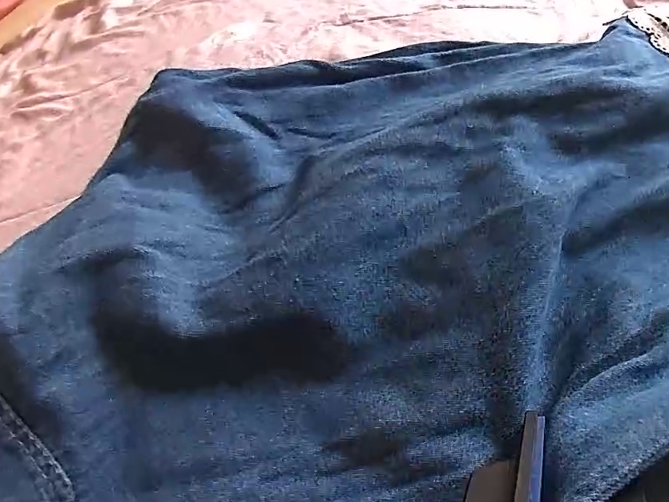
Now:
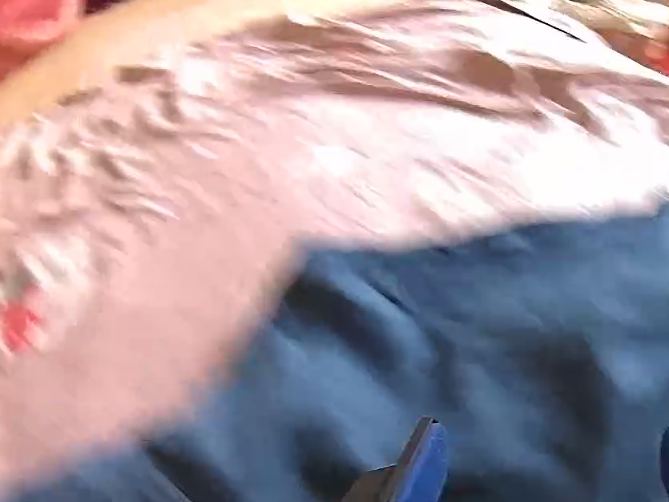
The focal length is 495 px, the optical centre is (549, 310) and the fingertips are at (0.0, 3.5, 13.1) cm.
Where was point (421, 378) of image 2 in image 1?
[272, 205]
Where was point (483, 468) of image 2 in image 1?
[334, 312]
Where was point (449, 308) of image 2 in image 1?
[322, 127]
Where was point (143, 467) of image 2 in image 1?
out of view
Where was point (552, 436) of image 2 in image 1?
[442, 263]
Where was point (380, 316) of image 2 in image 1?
[231, 139]
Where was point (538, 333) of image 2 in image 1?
[434, 147]
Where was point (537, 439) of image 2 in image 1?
[418, 266]
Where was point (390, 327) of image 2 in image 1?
[241, 151]
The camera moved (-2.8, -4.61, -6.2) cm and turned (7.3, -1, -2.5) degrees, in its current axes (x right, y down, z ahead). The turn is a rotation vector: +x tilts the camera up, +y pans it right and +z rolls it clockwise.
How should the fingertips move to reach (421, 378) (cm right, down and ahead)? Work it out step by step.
Match in image 1: (272, 205)
Lens distortion: too large to triangulate
Depth ≈ 19.3 cm
Right of the camera ≈ -5.2 cm
Down from the camera ≈ 2.7 cm
From the fingertips = (right, down, depth) - fingertips = (-5.2, 2.7, 19.3) - (0.0, 3.5, 13.1) = (-5.2, -0.8, 6.2) cm
Between the fingers? no
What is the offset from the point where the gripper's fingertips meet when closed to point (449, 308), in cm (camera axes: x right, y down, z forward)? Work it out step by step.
Match in image 1: (322, 127)
Lens distortion: too large to triangulate
Depth ≈ 21.3 cm
Right of the camera = (x - centre x) · depth / focal length = (449 - 549) · 21.3 / 495 = -4.3 cm
Down from the camera = (y - centre y) · depth / focal length = (308 - 310) · 21.3 / 495 = -0.1 cm
From the fingertips = (right, down, depth) - fingertips = (-4.3, -0.1, 21.3) - (0.0, 3.5, 13.1) = (-4.3, -3.6, 8.2) cm
Between the fingers? no
